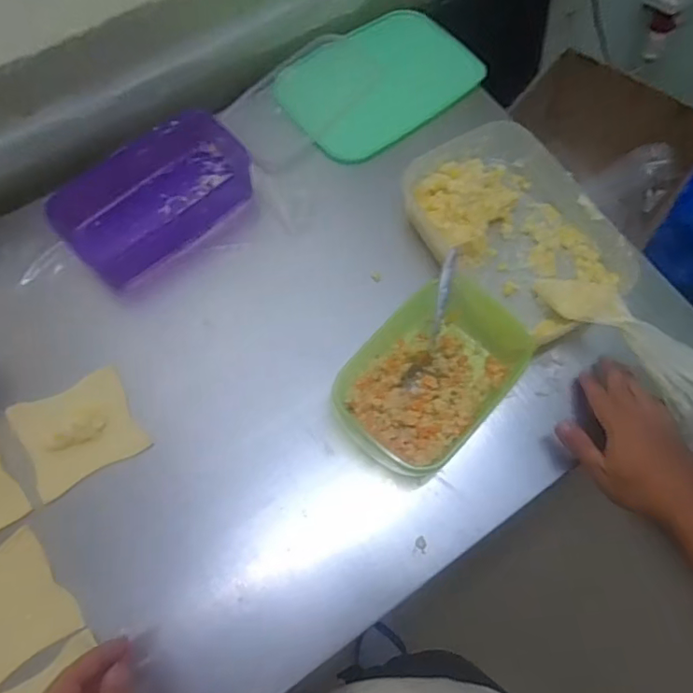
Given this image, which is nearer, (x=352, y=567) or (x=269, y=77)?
(x=352, y=567)

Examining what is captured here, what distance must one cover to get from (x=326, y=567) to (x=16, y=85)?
1.925ft

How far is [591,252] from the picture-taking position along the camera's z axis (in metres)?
0.605

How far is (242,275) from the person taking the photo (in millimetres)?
609

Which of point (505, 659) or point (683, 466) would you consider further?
point (505, 659)

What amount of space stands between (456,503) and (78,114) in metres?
0.600

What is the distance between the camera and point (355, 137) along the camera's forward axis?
0.685 meters

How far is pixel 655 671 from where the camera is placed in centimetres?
57.5

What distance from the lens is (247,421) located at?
1.813 ft

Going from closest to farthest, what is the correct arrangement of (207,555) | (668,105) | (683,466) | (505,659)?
1. (683,466)
2. (207,555)
3. (505,659)
4. (668,105)

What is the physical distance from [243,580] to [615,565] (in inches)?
17.79

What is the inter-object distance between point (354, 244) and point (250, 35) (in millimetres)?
282

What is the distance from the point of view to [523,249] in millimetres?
623

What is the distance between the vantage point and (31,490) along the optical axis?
1.694ft

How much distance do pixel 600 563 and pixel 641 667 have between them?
4.55 inches

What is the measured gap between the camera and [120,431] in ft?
1.766

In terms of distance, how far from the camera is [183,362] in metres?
0.578

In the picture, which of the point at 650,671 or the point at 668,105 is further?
the point at 668,105

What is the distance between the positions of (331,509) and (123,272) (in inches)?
13.74

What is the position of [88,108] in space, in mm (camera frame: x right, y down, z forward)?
(-294, -270, 623)

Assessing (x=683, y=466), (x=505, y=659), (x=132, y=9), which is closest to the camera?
(x=683, y=466)

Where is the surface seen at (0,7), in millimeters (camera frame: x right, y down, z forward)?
(-328, -320, 525)

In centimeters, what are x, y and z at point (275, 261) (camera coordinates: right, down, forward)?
(-8.2, -9.7, 61.6)
